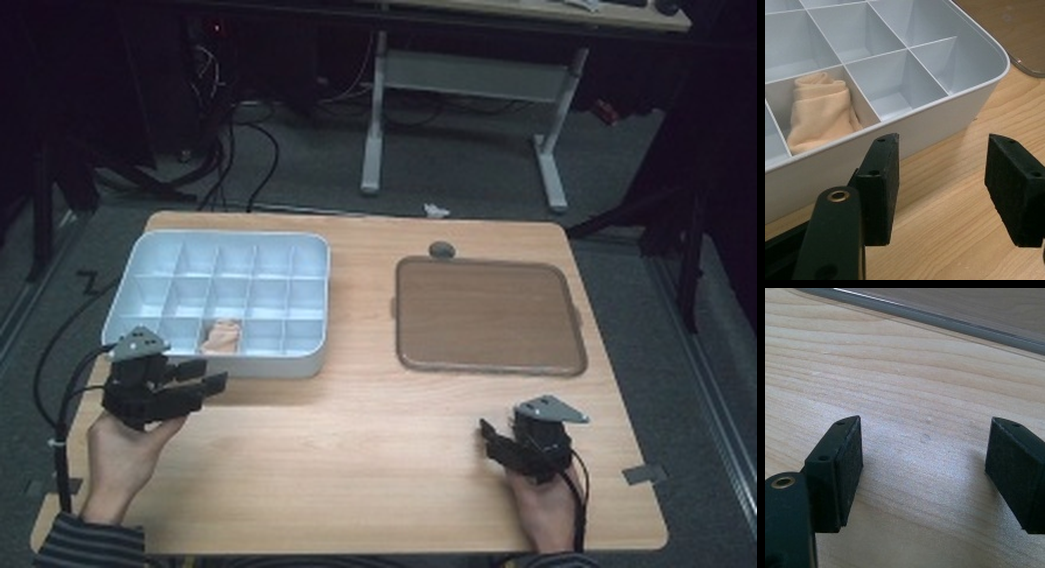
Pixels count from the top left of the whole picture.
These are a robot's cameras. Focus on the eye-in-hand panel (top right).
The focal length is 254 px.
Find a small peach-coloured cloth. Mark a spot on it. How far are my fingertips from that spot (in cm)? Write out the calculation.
Where the fingertips would meet: pixel (940, 157), depth ≈ 11.4 cm
Small peach-coloured cloth: pixel (820, 110), depth ≈ 18.0 cm
Forward = object depth - fingertip depth = 18.0 - 11.4 = 6.6 cm
Right of the fingertips ≈ -8.0 cm
Down from the fingertips ≈ -2.9 cm
Straight-line distance = sqrt(forward^2 + right^2 + down^2) = sqrt(6.6^2 + (-8.0)^2 + (-2.9)^2) = 10.8 cm
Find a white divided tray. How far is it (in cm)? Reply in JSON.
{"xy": [975, 88], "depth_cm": 18.0}
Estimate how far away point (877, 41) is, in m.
0.27
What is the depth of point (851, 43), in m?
0.28
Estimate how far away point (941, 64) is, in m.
0.27
